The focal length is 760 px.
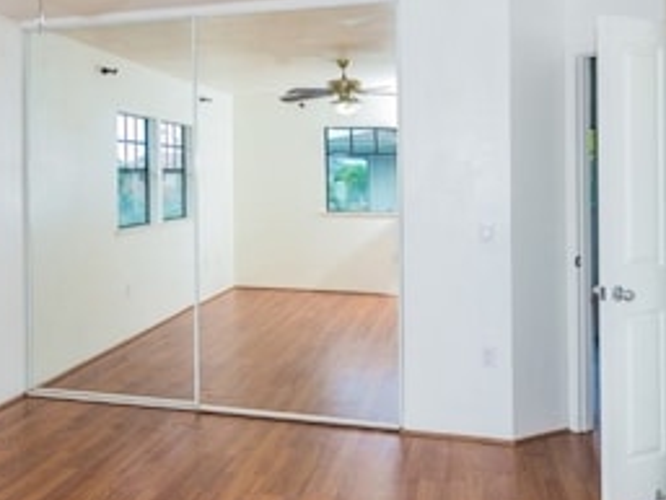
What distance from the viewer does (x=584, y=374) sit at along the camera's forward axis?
466 cm

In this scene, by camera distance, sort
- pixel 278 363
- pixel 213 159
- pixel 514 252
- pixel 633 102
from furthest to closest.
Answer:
pixel 213 159, pixel 278 363, pixel 514 252, pixel 633 102

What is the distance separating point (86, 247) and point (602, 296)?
3.45 metres

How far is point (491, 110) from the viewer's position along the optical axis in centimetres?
422

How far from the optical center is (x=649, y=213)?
345cm

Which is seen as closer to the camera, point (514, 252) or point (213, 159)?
point (514, 252)

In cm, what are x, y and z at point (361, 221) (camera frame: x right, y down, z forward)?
(25, -33, 837)

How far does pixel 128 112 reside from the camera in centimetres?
564

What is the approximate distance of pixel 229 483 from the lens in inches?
144

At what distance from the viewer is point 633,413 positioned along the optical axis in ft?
11.4

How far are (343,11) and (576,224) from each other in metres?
1.81

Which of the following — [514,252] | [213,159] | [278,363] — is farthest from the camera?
[213,159]

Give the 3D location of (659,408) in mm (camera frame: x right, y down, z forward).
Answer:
(1338, 645, 3563)

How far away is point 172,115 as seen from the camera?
593 cm

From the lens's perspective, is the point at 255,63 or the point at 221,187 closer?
the point at 255,63

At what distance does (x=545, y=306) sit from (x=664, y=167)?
50.5 inches

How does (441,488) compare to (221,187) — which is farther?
(221,187)

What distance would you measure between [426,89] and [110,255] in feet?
8.95

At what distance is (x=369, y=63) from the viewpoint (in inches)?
251

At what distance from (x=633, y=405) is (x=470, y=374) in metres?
1.04

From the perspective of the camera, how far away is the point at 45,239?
4.92m

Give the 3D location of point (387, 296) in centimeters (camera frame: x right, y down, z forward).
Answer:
(51, 46, 829)

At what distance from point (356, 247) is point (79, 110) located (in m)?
3.95
